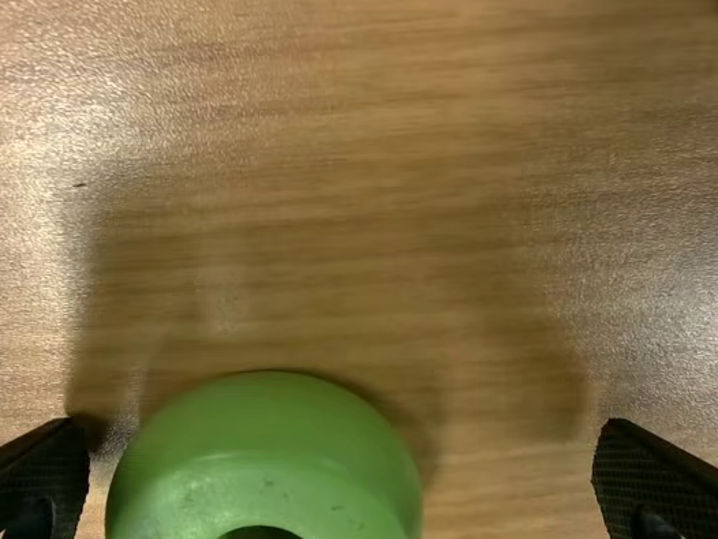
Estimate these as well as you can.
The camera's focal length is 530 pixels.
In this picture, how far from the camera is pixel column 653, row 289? roughly 0.09 m
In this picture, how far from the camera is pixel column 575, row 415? roughly 0.10 m
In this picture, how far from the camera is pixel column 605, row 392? roughly 0.10 m
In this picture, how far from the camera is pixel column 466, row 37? roughly 0.07 m
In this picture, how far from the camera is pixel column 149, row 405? roughly 0.09 m
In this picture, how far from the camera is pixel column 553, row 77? roughly 0.07 m
